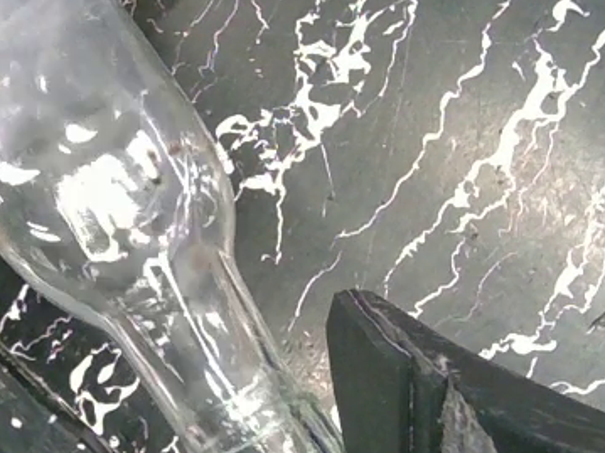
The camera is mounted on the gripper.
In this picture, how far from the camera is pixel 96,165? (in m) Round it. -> 0.16 m
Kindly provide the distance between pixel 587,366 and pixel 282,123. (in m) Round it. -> 0.20 m
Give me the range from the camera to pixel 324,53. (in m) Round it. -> 0.43 m
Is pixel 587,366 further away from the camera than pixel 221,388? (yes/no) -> yes
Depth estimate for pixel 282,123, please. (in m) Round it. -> 0.43 m
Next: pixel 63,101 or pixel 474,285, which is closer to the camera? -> pixel 63,101
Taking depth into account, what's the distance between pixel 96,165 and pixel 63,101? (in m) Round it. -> 0.02 m
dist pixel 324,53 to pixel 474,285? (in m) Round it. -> 0.15 m
